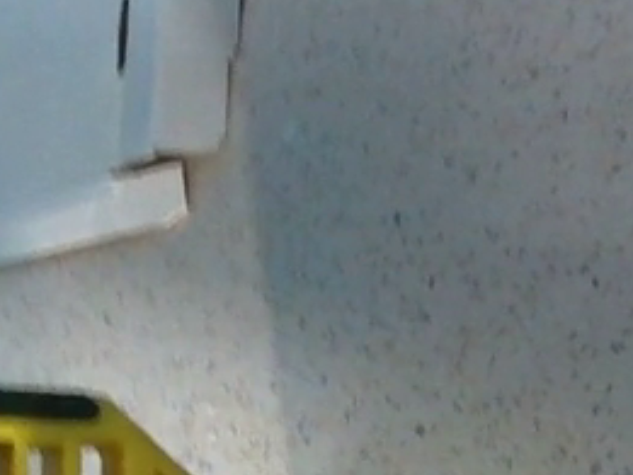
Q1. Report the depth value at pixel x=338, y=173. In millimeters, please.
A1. 355 millimeters.

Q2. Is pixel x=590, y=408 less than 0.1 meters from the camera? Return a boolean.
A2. False

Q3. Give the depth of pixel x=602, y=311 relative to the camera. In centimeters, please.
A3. 26.4 centimeters.

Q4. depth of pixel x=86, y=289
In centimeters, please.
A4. 44.1 centimeters.

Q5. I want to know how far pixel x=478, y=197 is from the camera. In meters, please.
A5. 0.307 meters.

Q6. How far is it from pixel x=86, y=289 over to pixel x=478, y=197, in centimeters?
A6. 20.6 centimeters.

